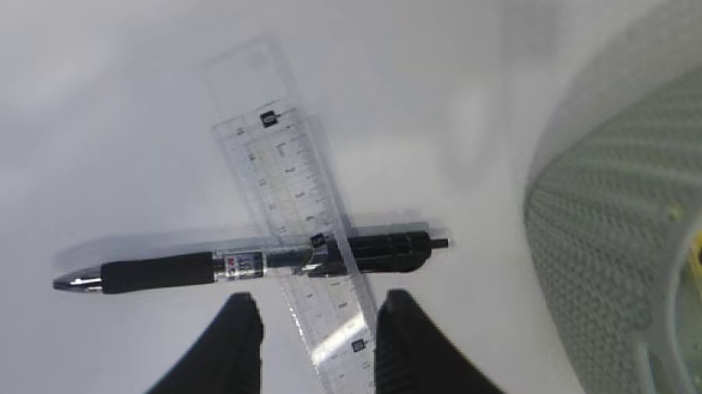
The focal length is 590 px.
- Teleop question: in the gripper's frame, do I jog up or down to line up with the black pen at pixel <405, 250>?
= down
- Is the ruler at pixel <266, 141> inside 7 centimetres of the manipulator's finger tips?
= No.
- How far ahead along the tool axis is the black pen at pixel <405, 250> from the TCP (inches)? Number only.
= 3.9
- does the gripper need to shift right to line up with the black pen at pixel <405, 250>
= Yes.
